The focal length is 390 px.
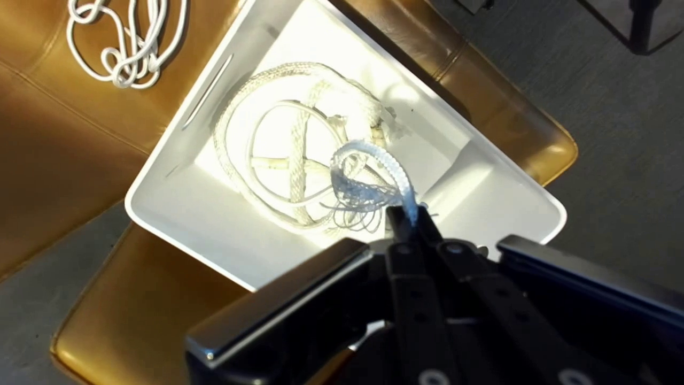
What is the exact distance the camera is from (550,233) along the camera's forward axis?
42.2 cm

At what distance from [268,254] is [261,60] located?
251mm

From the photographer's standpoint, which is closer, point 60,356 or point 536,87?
point 60,356

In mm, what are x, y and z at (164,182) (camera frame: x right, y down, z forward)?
(-214, -12, 477)

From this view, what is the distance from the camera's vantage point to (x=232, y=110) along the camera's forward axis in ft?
1.668

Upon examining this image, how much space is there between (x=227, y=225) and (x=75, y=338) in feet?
0.644

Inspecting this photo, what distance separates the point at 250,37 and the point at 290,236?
278 millimetres

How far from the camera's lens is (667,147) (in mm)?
1329

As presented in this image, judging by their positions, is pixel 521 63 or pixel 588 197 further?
pixel 588 197

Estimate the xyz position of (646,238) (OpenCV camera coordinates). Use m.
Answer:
(1.142, 0.172, 1.466)

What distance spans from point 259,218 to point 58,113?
0.289 m

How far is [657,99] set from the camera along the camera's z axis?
1269mm

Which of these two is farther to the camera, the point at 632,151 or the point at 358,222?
the point at 632,151

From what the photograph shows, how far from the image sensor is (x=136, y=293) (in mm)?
434

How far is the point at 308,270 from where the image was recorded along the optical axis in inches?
4.56

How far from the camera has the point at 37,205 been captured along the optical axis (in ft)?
1.331

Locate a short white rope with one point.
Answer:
(394, 167)

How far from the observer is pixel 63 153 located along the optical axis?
47.0cm

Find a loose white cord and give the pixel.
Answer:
(125,69)
